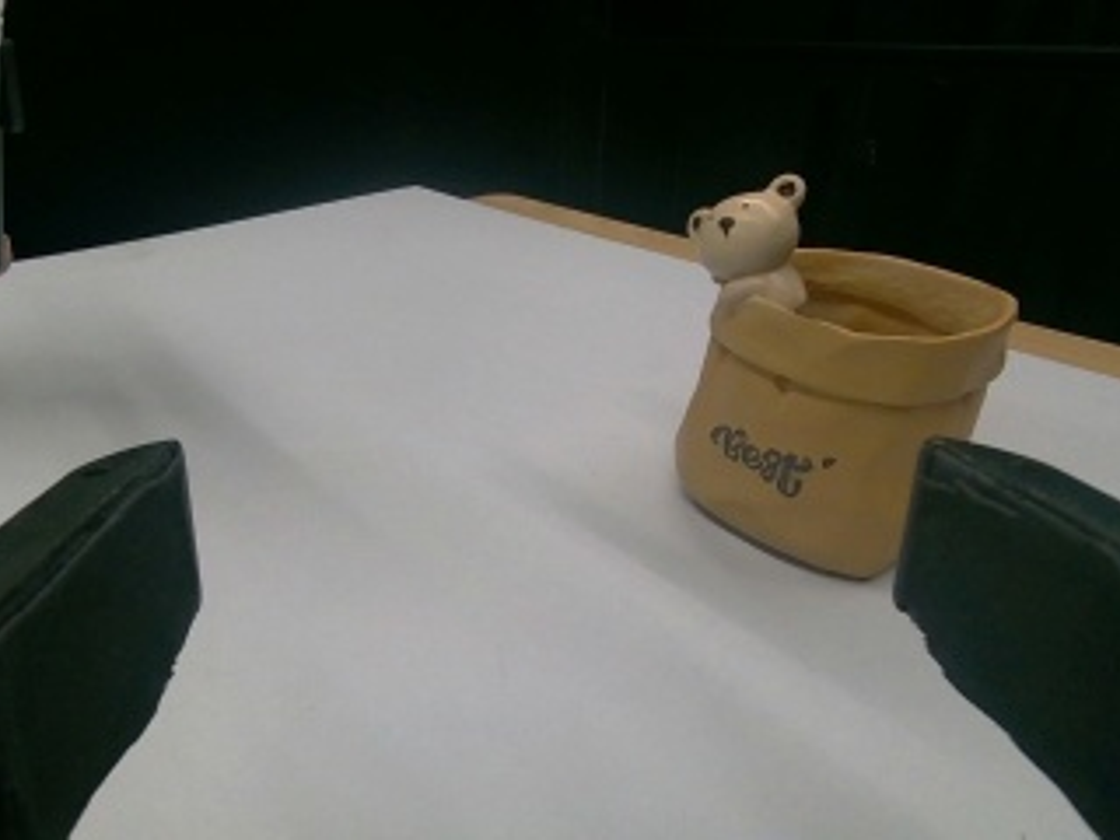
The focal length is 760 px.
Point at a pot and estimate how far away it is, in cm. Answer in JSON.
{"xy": [838, 411], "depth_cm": 20.2}
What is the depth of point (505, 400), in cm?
33.5
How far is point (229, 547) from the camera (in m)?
0.25
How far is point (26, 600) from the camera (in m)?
0.06
